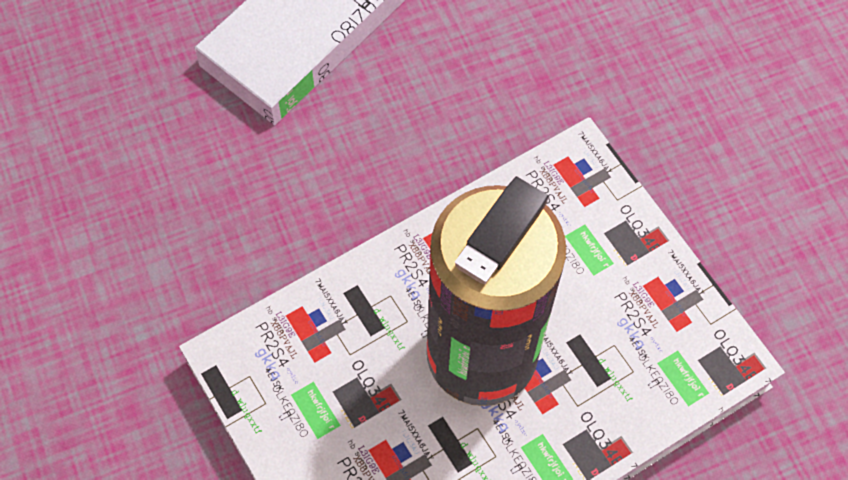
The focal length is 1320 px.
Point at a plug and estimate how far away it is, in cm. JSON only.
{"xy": [501, 230], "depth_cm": 50.4}
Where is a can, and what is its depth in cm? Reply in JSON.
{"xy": [495, 313], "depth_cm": 50.8}
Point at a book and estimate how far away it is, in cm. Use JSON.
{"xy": [586, 396], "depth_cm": 62.6}
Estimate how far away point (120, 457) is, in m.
0.636
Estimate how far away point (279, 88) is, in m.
0.696
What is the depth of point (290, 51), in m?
0.705
